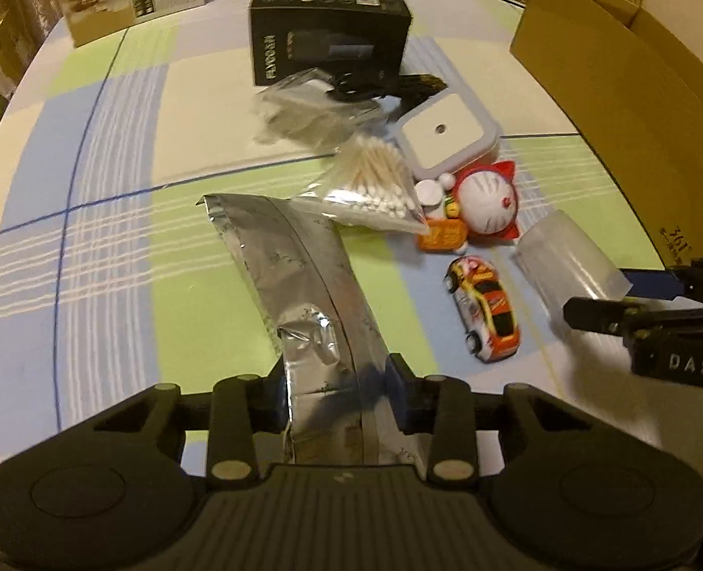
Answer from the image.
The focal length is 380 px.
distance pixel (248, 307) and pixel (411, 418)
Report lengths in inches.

The distance is about 5.3 in.

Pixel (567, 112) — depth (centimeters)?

I'd say 33.1 cm.

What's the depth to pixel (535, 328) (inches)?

Roughly 8.8 in.

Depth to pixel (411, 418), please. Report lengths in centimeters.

Looks like 10.1 cm.

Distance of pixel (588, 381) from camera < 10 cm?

No.

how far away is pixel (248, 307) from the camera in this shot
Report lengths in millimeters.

I'd estimate 210 mm.

